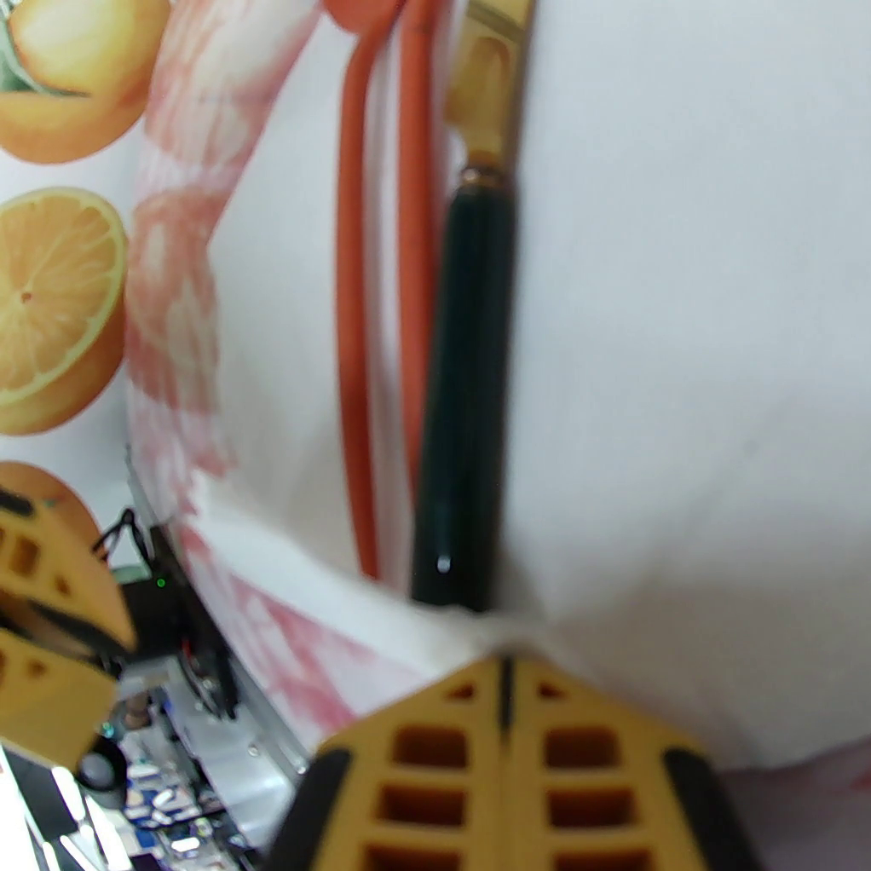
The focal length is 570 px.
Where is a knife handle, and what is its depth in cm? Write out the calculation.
Location: (460, 489)
Endpoints: (428, 386), (505, 393)
Size in the image = sqrt((505 - 428)^2 + (393 - 386)^2) = 77 px
Real size: about 1.2 cm
Depth = focal length * real size / size in the image = 570 * 1.2 / 77 = 8.9 cm
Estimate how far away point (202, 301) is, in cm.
22.2
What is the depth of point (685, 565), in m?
0.070
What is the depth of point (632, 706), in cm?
7.7
